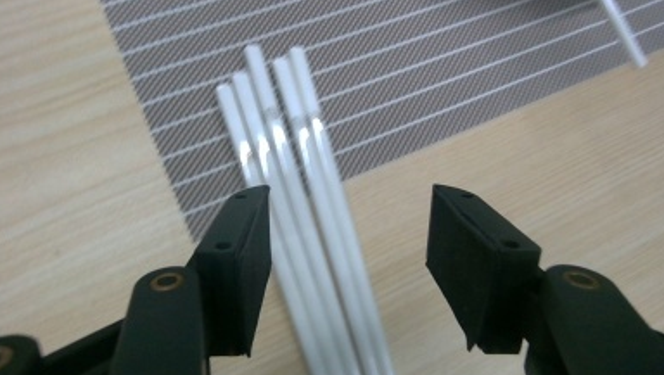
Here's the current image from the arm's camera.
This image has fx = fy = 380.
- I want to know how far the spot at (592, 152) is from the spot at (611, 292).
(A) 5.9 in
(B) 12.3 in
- (A) 5.9 in
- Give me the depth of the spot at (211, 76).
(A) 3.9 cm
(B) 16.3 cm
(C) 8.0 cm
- (B) 16.3 cm
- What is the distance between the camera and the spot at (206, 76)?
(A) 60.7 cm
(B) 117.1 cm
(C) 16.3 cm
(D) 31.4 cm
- (C) 16.3 cm
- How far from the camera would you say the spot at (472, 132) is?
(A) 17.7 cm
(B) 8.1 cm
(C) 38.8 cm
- (A) 17.7 cm
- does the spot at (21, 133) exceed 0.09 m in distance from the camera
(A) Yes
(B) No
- (A) Yes
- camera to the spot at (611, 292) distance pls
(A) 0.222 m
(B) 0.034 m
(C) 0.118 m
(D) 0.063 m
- (D) 0.063 m
